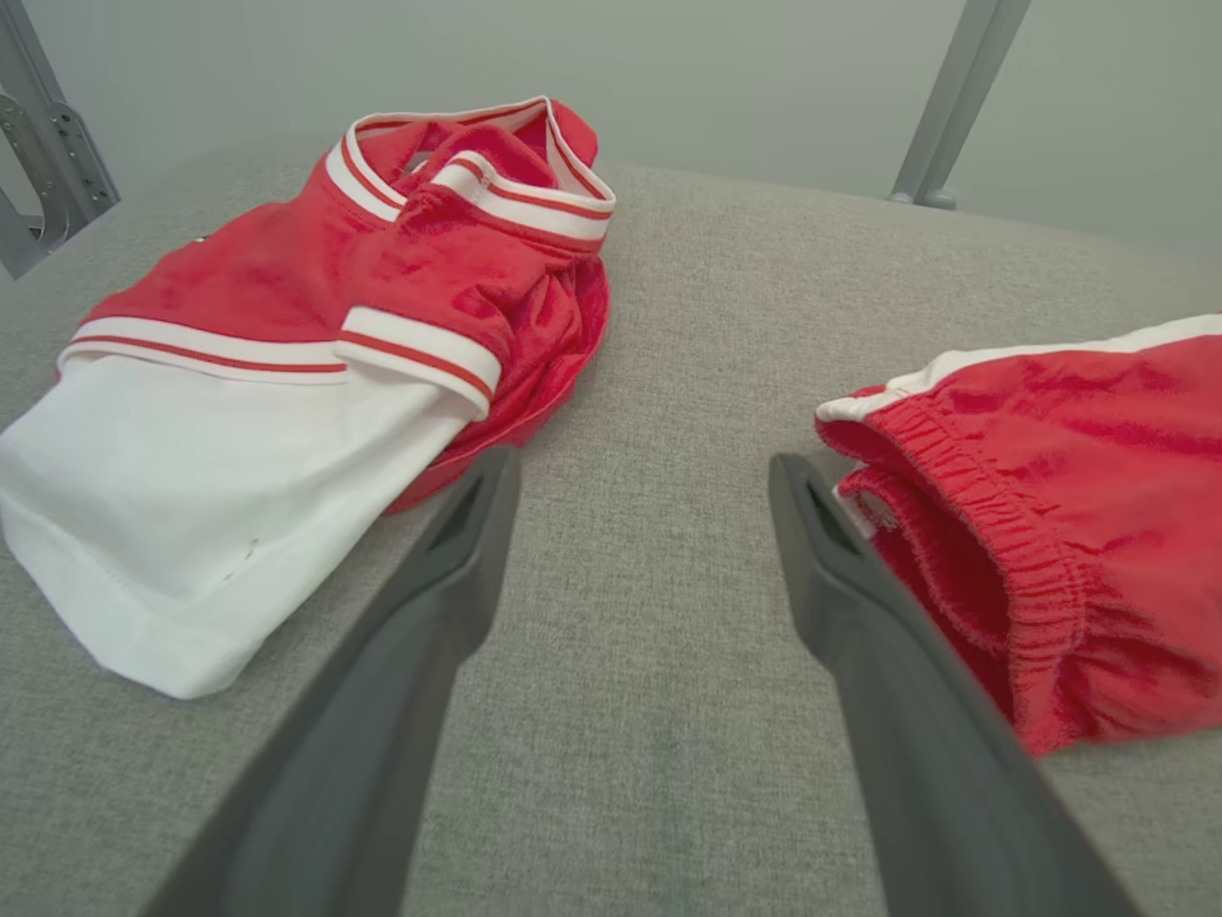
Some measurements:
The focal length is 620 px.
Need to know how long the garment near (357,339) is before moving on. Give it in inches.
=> Roughly 10.8 inches.
